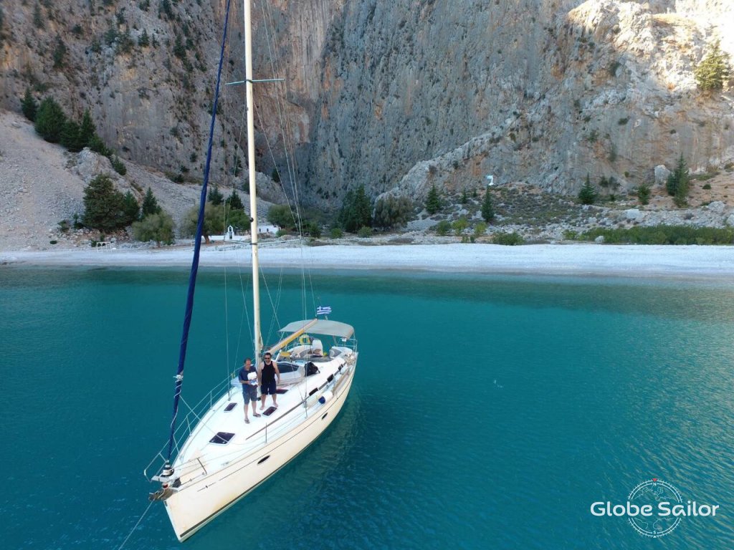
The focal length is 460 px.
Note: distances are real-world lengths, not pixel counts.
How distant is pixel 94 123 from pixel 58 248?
112 ft

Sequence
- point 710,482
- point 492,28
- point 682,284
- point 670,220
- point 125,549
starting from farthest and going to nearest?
point 492,28 > point 670,220 > point 682,284 > point 710,482 > point 125,549

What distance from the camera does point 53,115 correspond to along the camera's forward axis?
65.2 metres

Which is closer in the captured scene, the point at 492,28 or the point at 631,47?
the point at 631,47

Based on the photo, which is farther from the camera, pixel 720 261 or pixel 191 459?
pixel 720 261

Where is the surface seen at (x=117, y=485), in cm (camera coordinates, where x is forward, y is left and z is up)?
(1026, 560, -475)

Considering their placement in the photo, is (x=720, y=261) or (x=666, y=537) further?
(x=720, y=261)

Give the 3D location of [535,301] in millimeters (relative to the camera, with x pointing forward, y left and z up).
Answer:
(27766, -10280, -1593)

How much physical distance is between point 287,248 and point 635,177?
42.7 meters

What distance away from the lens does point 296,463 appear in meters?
11.1

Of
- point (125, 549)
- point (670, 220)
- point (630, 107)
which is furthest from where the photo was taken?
point (630, 107)

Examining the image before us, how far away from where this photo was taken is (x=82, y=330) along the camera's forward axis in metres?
22.7

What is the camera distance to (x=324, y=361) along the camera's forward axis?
44.5 ft

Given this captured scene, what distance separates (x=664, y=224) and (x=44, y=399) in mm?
49683

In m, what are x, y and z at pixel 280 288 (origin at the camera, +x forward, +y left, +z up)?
(33.78, 6.40, -1.04)

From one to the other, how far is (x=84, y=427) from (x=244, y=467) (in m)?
6.77

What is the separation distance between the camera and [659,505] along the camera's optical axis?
9.58 metres

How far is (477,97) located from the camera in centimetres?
6831

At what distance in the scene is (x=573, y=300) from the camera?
27.7m

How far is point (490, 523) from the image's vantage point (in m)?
9.12

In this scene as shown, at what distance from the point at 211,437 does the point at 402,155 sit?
241ft

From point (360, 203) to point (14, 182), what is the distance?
143ft

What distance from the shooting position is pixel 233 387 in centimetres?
1231
